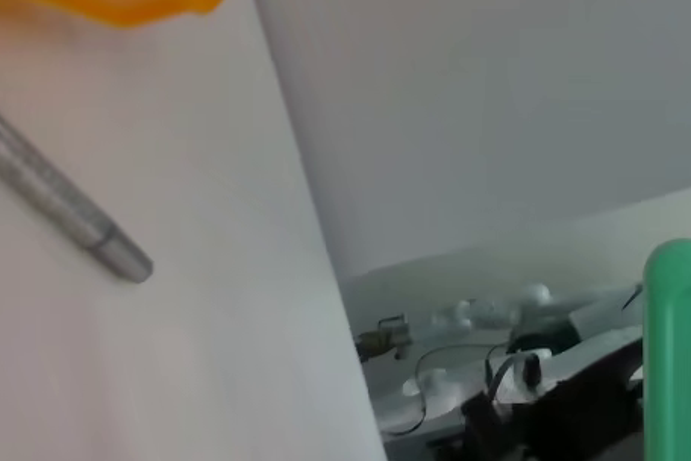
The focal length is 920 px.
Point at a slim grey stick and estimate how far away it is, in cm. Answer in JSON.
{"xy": [8, 153], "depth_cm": 30.6}
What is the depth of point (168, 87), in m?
0.48
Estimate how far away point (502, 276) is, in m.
2.52
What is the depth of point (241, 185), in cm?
55.2
